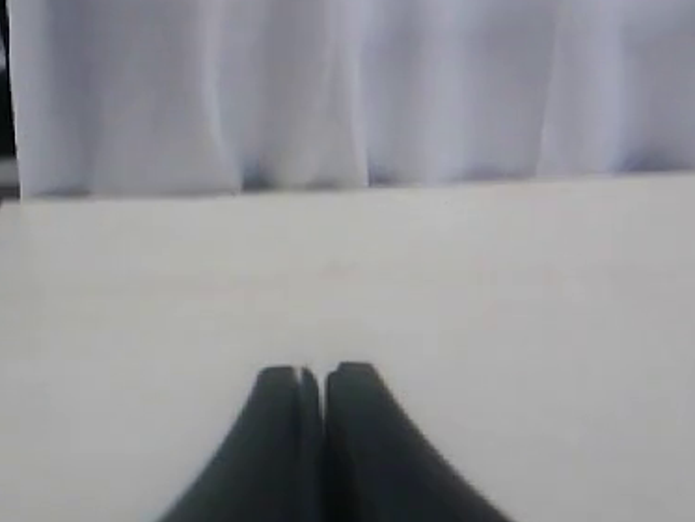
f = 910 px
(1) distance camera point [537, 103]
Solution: Looks like 681 millimetres.
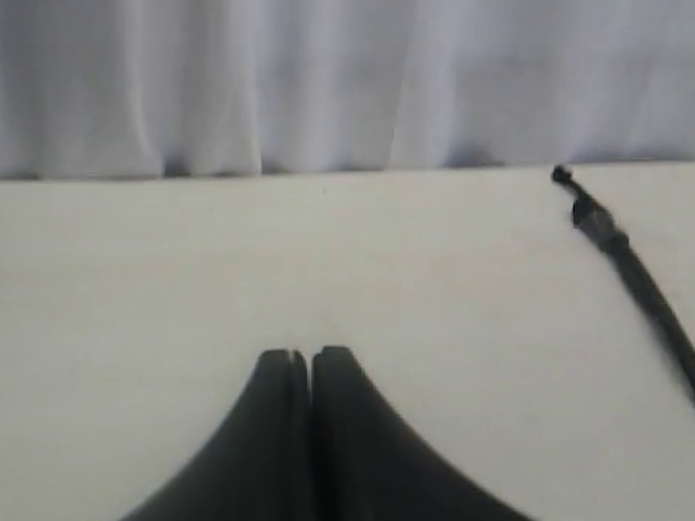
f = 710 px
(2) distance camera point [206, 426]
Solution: Looks like 479 millimetres.
